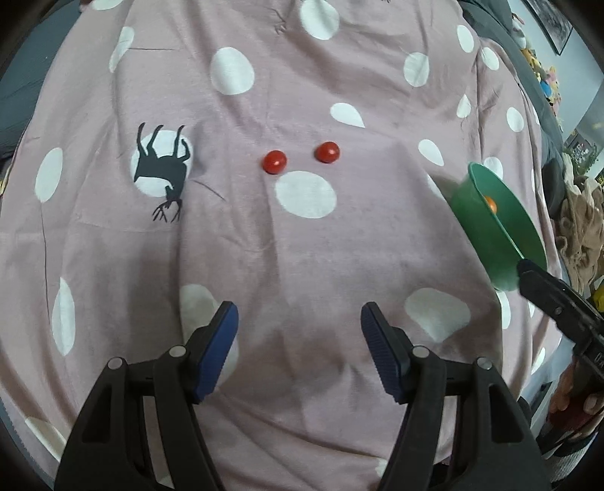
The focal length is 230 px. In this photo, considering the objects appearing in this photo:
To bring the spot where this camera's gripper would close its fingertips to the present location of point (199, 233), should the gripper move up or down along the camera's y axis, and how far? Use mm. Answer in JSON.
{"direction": "up", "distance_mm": 44}

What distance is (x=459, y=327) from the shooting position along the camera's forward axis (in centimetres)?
15.8

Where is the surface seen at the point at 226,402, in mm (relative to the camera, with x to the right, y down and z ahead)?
(-42, 85, 101)

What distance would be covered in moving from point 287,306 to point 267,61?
0.32 meters

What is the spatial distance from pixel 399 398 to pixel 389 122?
43.0cm

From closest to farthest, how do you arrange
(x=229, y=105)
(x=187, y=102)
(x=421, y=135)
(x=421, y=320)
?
(x=421, y=320)
(x=187, y=102)
(x=229, y=105)
(x=421, y=135)

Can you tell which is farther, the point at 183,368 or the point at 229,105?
the point at 229,105

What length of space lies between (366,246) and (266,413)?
17.3cm

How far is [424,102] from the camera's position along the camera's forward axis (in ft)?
1.15

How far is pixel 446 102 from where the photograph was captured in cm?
35.7

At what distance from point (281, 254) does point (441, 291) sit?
6.33 inches

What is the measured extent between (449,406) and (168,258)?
25.5cm

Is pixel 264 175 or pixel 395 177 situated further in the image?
pixel 395 177

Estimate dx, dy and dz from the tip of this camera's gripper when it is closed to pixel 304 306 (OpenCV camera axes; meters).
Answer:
(0.002, 0.011, 0.045)

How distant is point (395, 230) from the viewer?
24.4 centimetres

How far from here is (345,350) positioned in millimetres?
141

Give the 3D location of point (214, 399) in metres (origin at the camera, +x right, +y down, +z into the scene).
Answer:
(-0.049, 0.085, 0.102)

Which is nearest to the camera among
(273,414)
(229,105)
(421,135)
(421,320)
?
(273,414)

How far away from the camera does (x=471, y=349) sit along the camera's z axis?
0.15m

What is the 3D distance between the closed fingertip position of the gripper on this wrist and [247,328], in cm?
4.8

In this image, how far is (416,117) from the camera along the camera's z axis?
369mm

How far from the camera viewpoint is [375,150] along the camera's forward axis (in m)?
0.30

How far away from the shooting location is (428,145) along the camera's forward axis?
0.40m

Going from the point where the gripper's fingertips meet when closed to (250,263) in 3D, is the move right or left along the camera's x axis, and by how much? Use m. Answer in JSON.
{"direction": "left", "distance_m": 0.042}

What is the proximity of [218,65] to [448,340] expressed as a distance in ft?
1.23

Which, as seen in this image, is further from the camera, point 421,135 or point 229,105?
point 421,135

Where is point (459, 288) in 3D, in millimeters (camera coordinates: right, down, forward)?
(164, 44, 199)
